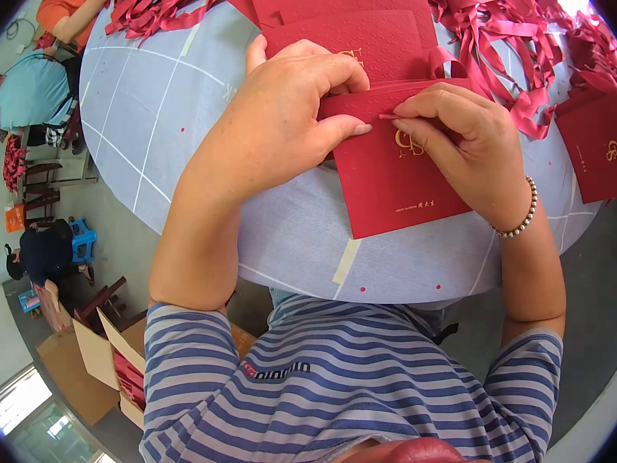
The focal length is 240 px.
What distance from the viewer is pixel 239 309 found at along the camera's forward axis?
125.8 cm

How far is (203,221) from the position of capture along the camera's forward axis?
14.6 centimetres

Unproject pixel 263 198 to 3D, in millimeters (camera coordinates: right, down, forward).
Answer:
(-47, -34, 244)

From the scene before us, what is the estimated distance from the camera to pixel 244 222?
0.253 m

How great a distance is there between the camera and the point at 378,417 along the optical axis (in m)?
0.149

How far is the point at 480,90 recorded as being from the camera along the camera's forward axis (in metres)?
0.172

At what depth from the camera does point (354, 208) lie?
0.219 m

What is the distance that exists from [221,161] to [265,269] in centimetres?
16.1

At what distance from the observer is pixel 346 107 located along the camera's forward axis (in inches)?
6.32

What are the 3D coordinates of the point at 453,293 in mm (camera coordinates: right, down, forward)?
(170, 73, 236)

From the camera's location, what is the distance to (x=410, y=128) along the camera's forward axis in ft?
0.494

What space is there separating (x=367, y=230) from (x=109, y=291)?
207.1cm

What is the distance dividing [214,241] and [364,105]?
0.156 m

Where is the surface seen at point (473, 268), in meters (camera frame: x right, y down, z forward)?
(0.192, 0.043, 0.227)

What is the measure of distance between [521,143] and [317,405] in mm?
363

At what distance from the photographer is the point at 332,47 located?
158 mm
